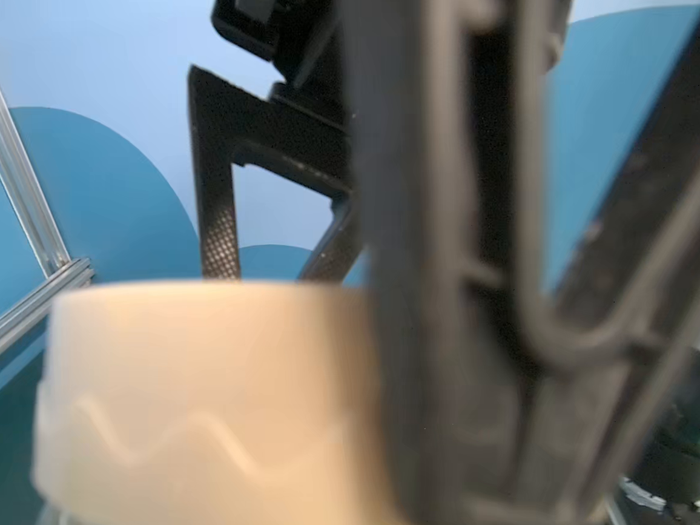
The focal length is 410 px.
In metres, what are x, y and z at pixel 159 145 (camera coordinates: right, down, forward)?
(-0.260, -0.146, 0.540)

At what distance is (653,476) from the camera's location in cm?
35.5

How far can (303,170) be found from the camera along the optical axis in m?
0.11

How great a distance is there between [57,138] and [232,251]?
1.921 ft

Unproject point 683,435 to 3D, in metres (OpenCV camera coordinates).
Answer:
(0.239, 0.119, 0.318)

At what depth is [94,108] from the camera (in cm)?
52.1

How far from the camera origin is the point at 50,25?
48.6 centimetres

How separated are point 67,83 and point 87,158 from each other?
0.09 metres

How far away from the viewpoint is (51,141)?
53.3cm

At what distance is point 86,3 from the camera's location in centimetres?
47.9

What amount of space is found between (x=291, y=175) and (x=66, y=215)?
0.62m

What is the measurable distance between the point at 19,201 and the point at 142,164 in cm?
18.9

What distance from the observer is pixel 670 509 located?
0.35 meters

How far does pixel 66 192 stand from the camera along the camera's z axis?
0.56m

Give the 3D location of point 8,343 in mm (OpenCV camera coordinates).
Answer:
(-452, 99, 475)

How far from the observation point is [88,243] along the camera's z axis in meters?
0.59
